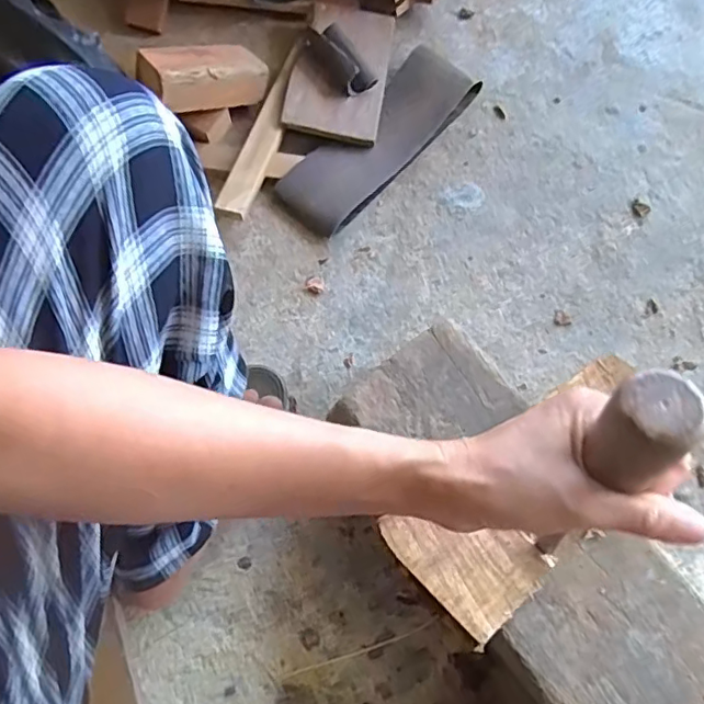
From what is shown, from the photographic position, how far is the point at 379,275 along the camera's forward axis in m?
0.73

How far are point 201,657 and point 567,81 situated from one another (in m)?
0.82

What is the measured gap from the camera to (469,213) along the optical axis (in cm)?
75.3

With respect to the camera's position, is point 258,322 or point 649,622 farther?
point 258,322

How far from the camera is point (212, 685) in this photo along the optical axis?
58.9 cm

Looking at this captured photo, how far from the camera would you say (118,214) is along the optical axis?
31.8 centimetres

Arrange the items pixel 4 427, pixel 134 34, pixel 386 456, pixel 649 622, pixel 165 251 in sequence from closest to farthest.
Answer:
pixel 4 427, pixel 386 456, pixel 165 251, pixel 649 622, pixel 134 34

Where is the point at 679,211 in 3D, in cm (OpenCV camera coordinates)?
(39.9, -17.2, 75.0)

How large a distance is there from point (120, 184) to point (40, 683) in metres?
0.27

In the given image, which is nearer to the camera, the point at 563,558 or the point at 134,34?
the point at 563,558

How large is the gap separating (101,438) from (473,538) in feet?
1.03

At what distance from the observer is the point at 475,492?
0.29 m

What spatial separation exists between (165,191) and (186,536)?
11.69 inches

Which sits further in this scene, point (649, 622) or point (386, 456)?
point (649, 622)

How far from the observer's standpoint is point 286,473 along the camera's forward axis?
0.28m

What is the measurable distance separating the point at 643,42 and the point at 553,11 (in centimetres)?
13.0

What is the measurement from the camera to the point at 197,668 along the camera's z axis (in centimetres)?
59.3

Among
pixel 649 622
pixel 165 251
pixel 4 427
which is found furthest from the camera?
pixel 649 622

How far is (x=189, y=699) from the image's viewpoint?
587 mm

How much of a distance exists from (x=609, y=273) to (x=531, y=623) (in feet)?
1.41

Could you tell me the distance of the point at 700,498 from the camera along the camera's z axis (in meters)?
0.64

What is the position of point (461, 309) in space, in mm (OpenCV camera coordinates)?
(127, -49, 712)

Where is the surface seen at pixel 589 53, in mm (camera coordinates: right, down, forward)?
(324, -408, 837)
